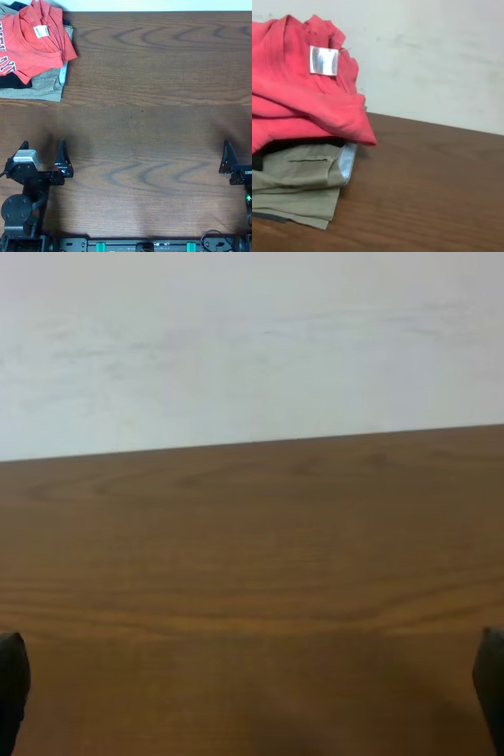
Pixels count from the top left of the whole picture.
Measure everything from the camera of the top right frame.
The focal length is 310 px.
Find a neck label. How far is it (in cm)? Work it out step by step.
Location: (322, 61)
Edges: (310, 61), (337, 61)
Size in pixels = 337 - 310 = 27 px
Actual size: about 3.3 cm
Depth = focal length * actual size / size in pixels = 310 * 3.3 / 27 = 37.9 cm
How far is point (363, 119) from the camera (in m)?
0.35
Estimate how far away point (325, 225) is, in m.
0.33
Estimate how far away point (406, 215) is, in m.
0.37
